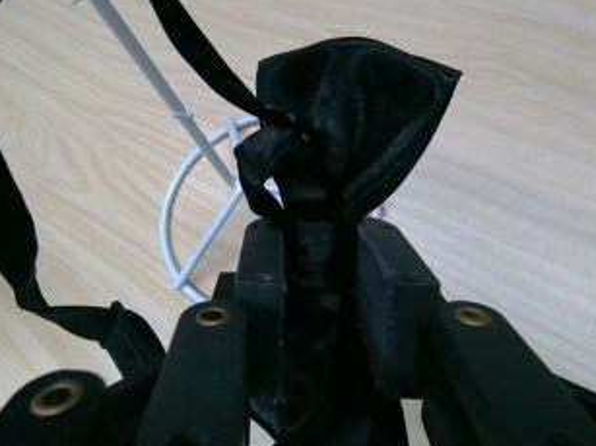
Give me the depth of the spot at (383,70). (Unit: cm) 9.5
Compute the depth of the spot at (24,185) in camera coordinates. (Unit: cm) 31.4
Who's farther from the camera here, the spot at (255,167) or the spot at (519,247)? spot at (519,247)
How far is the spot at (212,233) from where the picture was taken? (Unit: cm) 23.0
Less than 10 cm from the camera: is that where the spot at (257,260) is? Reply YES or NO. YES
What's the range from the camera to the spot at (263,92)? (Unit: cm) 10.1
